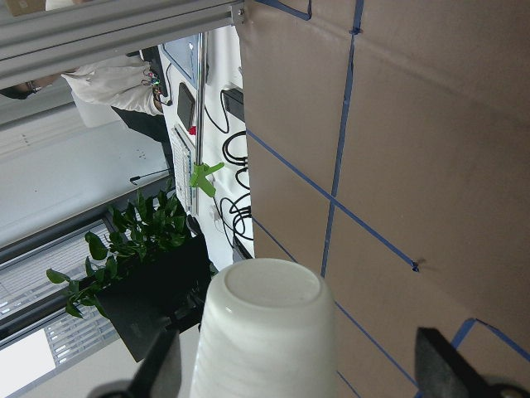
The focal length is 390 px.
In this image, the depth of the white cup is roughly 0.15 meters.
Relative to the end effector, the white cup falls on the left.
